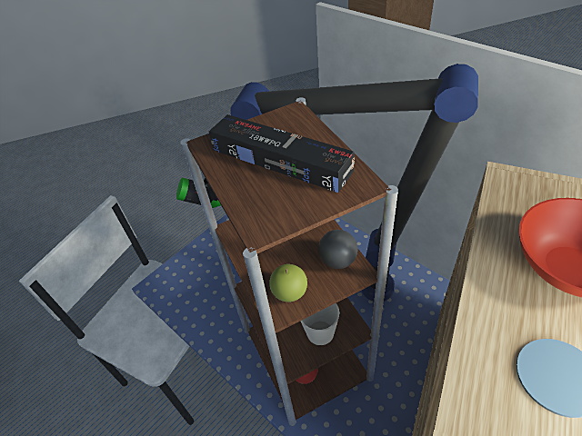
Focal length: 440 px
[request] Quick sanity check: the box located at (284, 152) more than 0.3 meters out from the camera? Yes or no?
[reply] yes
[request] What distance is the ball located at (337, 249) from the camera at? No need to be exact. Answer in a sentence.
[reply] The depth is 0.71 meters.
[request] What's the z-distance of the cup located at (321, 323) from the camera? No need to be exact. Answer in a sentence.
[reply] It's 0.91 meters away.
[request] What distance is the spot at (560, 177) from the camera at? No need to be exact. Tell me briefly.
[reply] Roughly 0.72 meters from the viewpoint.
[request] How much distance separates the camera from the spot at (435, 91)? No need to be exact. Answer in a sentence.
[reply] The camera is 0.72 meters from the spot at (435, 91).
